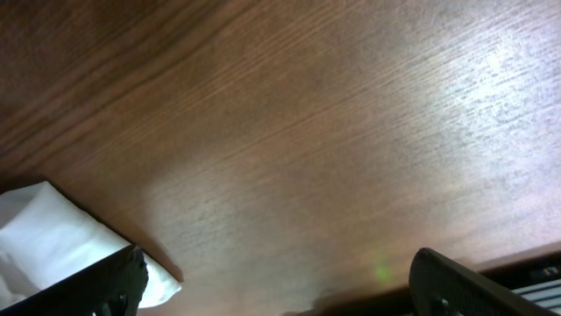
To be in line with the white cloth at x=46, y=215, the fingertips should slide 8 in to the left.
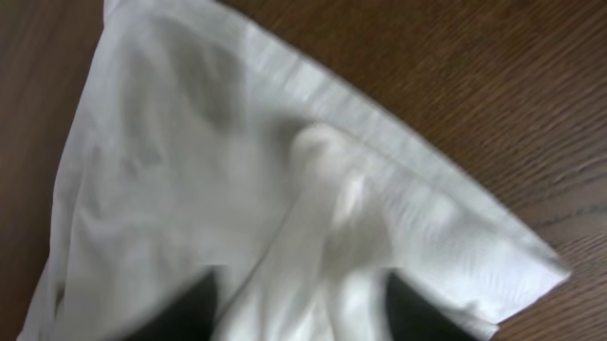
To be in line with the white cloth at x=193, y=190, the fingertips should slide 3 in to the left.
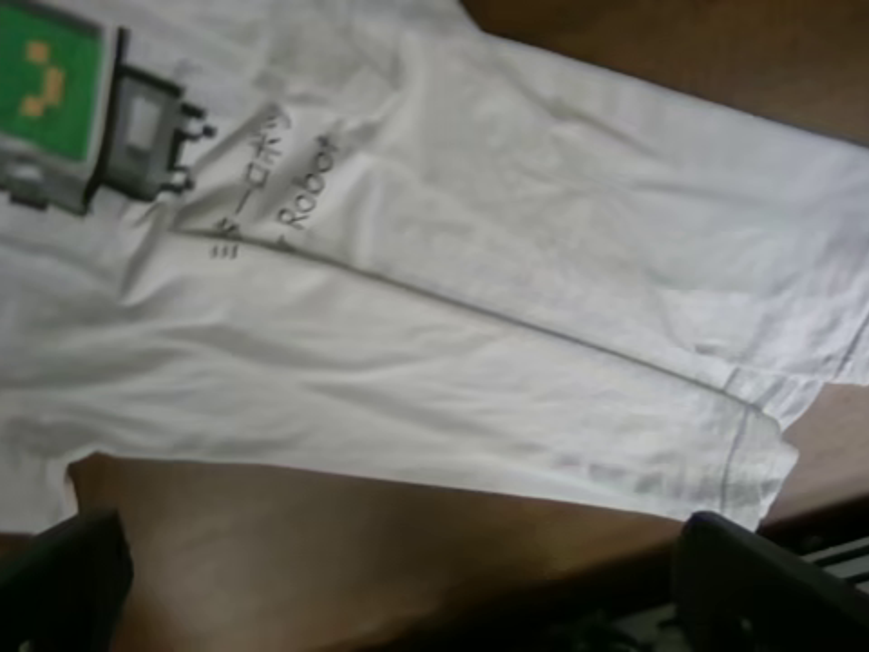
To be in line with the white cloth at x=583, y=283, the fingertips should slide 4 in to the right.
